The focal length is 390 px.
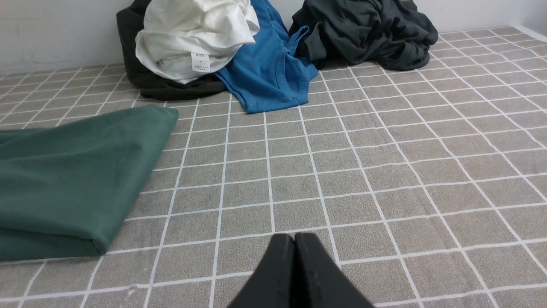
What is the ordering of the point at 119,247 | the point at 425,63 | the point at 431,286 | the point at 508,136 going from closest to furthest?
the point at 431,286
the point at 119,247
the point at 508,136
the point at 425,63

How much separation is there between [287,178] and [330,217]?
0.244 ft

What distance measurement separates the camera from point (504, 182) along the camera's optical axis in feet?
1.262

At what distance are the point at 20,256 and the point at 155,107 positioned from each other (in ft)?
0.748

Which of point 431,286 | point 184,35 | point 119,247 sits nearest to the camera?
point 431,286

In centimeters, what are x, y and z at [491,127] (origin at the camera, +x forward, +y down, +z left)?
(47.0, -4.0, -25.3)

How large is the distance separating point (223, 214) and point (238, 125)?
17.1 cm

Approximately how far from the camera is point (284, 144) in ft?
1.535

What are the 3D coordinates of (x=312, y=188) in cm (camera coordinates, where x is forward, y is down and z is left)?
(39.5, 2.8, -3.1)

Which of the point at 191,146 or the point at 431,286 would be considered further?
the point at 191,146

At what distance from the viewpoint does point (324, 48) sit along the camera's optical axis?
62.2 centimetres

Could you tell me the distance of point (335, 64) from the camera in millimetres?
670

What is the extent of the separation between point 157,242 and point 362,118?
0.300 meters

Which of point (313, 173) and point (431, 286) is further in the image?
point (313, 173)

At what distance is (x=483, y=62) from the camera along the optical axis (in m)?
0.635

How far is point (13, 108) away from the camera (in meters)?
0.612

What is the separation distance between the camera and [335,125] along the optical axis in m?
0.499

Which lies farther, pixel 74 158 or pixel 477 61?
pixel 477 61

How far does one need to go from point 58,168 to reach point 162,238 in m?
0.144

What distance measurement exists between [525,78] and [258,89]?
0.396 metres

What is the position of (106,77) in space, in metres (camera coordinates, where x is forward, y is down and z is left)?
(0.690, -0.149, 0.310)

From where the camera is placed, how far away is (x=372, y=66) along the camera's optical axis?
657 mm

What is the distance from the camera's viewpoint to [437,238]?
32.9 centimetres
